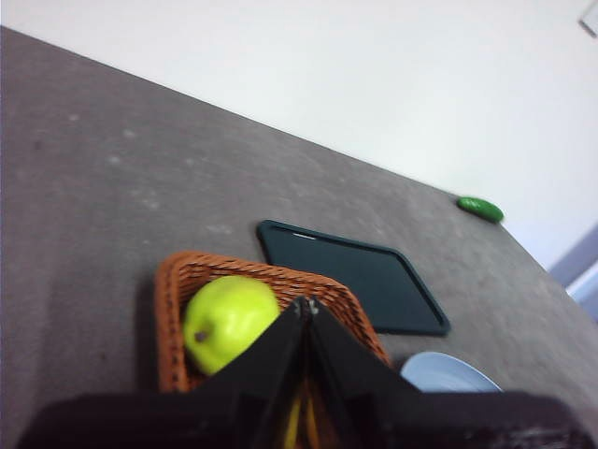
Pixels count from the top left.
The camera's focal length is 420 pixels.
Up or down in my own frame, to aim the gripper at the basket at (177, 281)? Down.
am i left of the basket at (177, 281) No.
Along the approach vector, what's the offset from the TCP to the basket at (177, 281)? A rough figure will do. 16 cm.
